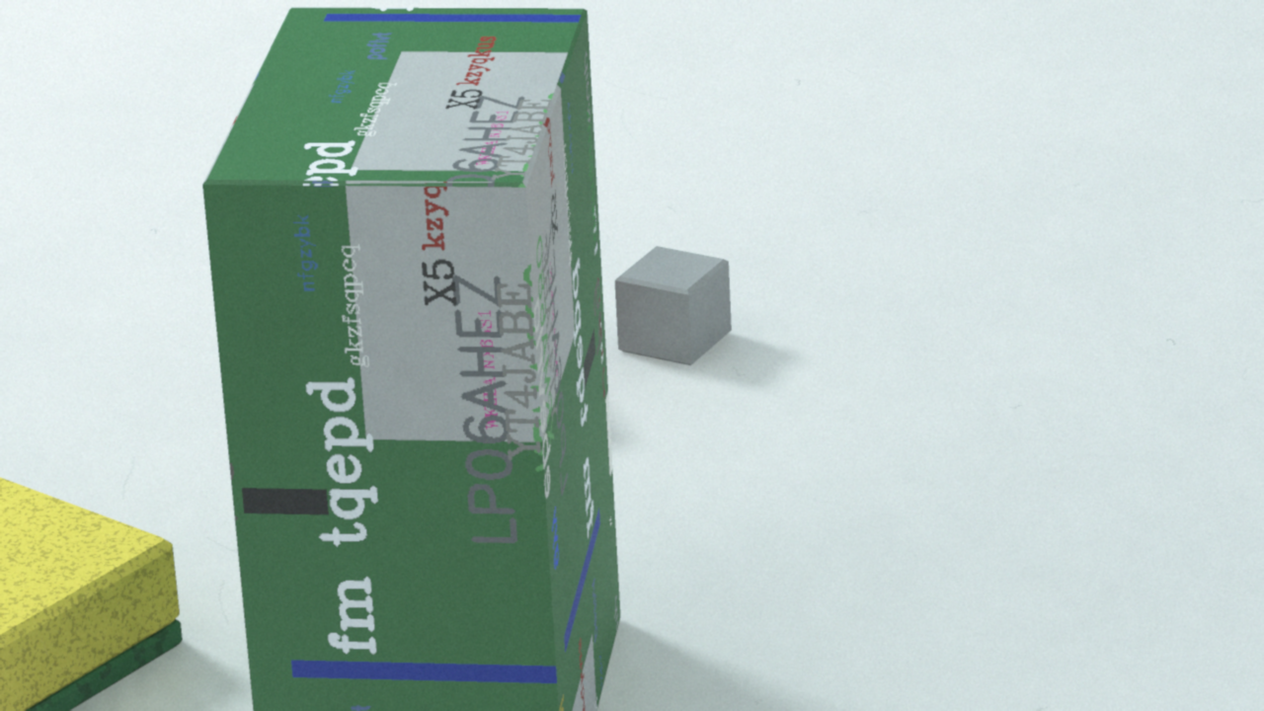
Query: Estimate depth: the box seen at (x=418, y=363). No need to be exact. Tell me briefly.
Result: Maybe 95 cm.
Query: Estimate depth: pixel (x=1212, y=529). No need to be exact. Tell me briefly.
Result: Maybe 110 cm.
Query: Estimate depth: the block seen at (x=672, y=305). No need to be exact. Tell me briefly.
Result: Maybe 119 cm.
Query: Estimate depth: pixel (x=678, y=434). No need to be exact. Tell me briefly.
Result: Maybe 116 cm.
